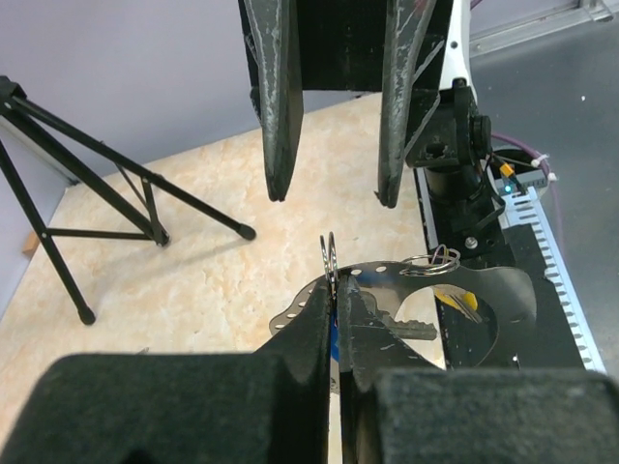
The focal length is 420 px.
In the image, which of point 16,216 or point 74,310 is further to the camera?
point 16,216

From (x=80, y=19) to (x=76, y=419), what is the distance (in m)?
0.79

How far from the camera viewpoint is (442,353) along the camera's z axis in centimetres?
40.7

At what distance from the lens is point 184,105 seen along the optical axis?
77.7 centimetres

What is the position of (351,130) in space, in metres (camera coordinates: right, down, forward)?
(0.067, -0.159, 0.650)

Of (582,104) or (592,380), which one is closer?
(592,380)

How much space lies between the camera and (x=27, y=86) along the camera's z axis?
758mm

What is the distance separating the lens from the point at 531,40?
60.1cm

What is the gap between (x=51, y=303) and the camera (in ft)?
2.28

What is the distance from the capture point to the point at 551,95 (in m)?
0.53

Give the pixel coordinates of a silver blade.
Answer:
(407,330)

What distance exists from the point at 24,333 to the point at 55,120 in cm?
39.4

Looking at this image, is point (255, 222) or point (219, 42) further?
point (219, 42)

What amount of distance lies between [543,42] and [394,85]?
0.62 meters

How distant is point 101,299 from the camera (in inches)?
25.74

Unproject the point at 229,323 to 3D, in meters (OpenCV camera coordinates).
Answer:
(-0.099, 0.114, 0.530)

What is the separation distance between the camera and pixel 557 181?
45.6cm

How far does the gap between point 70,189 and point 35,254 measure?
15.9cm
